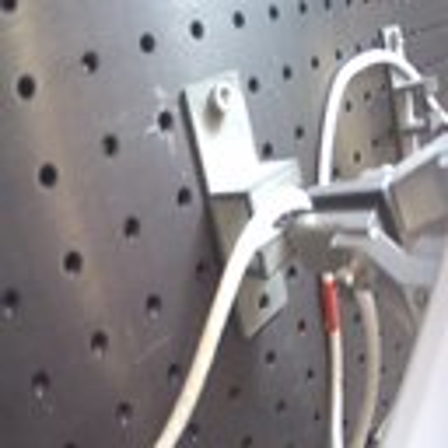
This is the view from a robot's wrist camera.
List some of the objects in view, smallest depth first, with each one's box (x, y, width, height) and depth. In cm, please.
silver metal bracket: [186, 70, 115, 270], 14.7 cm
silver metal bracket: [382, 24, 59, 134], 25.3 cm

